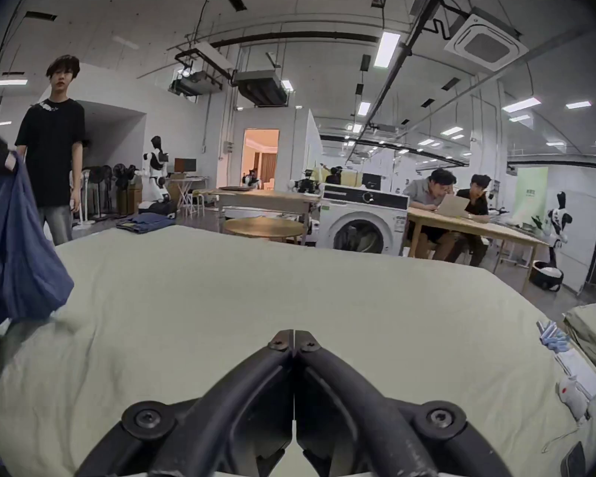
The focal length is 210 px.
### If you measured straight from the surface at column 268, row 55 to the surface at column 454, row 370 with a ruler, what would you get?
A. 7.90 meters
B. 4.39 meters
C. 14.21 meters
A.

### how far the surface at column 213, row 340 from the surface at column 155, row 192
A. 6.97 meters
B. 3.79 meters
B.

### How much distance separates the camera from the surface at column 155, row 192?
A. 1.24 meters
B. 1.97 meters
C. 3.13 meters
C.

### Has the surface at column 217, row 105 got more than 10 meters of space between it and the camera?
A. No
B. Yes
A.

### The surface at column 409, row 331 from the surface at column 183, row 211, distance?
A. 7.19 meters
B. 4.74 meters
B.

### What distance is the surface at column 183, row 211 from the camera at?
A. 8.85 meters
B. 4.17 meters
B.

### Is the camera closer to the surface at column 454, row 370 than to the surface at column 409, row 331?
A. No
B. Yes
B.

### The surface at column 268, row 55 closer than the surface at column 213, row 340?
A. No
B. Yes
A.

